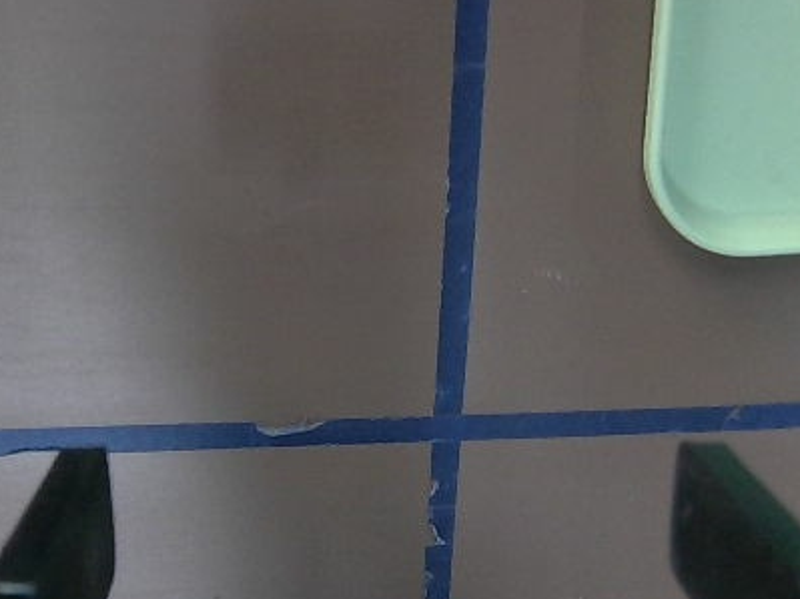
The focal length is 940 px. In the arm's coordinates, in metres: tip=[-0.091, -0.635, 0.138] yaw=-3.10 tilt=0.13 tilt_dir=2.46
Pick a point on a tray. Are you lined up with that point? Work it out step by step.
Tray: pixel (798, 69)
Where the gripper would land: (324, 237)
Gap right in the image ~ 0.147 m
Gap up in the image ~ 0.047 m
Image right, in the arm's axes = (cos(yaw), sin(yaw)) = (cos(-3.10), sin(-3.10)) = (-0.999, -0.042)
Image up, in the arm's axes = (-sin(yaw), cos(yaw)) = (0.042, -0.999)
Move = gap right * image right + gap up * image up = 0.147 * (-0.999, -0.042) + 0.047 * (0.042, -0.999) = (-0.145, -0.053) m
Goal = tip + move = (-0.091, -0.635) + (-0.145, -0.053) = (-0.236, -0.688) m
Length of the move = sqrt((-0.145)**2 + (-0.053)**2) = 0.154 m
Lined up (within 0.02 m)? 0.154 >= 0.02, so no
